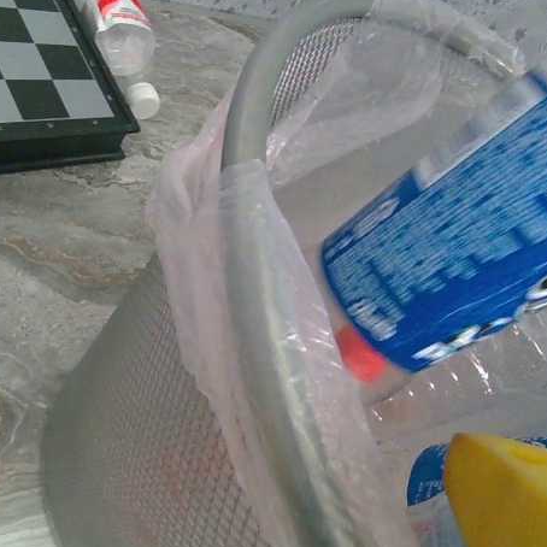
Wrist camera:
**Were the white cap located at [141, 94] dragged directly away from the gripper, would it drift right or left in this view?
A: right
B: left**
B

**If the camera rolled a half turn around its lens axis, which side of the image would the white cap located at [141, 94] be on, right or left?
A: right
B: left**
A

